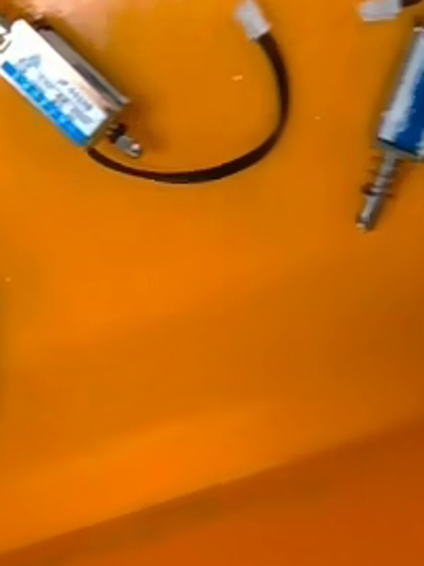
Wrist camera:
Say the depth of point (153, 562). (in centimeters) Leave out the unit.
22.5
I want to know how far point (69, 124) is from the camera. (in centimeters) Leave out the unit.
19.6
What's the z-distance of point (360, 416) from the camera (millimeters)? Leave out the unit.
230
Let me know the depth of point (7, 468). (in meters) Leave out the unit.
0.247
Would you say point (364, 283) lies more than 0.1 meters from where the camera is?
Yes
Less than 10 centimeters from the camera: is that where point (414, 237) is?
No
